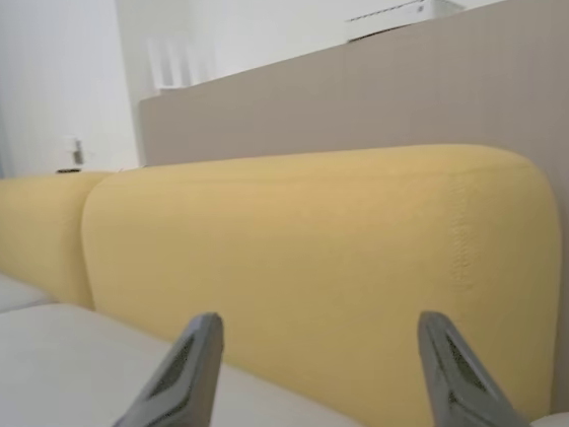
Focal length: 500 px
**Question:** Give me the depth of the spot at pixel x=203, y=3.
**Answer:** The spot at pixel x=203, y=3 sits about 177 cm away.

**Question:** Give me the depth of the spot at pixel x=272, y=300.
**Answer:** The spot at pixel x=272, y=300 sits about 77 cm away.

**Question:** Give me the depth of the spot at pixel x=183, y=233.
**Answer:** The spot at pixel x=183, y=233 sits about 96 cm away.

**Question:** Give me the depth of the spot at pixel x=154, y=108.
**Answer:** The spot at pixel x=154, y=108 sits about 160 cm away.

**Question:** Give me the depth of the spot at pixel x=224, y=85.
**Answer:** The spot at pixel x=224, y=85 sits about 132 cm away.

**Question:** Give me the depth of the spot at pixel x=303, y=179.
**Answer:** The spot at pixel x=303, y=179 sits about 76 cm away.

